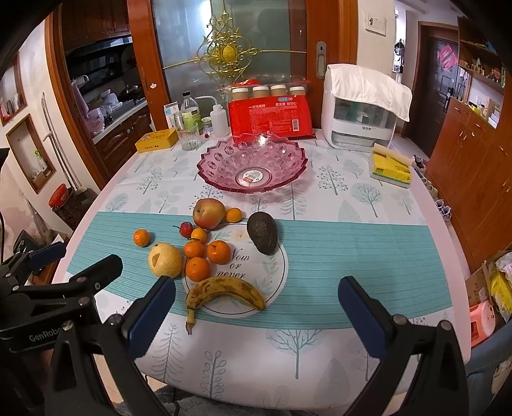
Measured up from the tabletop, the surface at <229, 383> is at 0.00 m.
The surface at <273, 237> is 0.04 m above the tabletop.
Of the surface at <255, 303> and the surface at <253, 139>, the surface at <255, 303> is lower.
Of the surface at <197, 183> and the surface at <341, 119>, the surface at <197, 183> is lower.
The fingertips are 0.21 m off the tabletop.
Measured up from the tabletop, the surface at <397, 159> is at 0.07 m.
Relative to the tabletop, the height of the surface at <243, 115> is 0.11 m.
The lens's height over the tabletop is 0.33 m.
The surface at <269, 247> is 0.03 m above the tabletop.
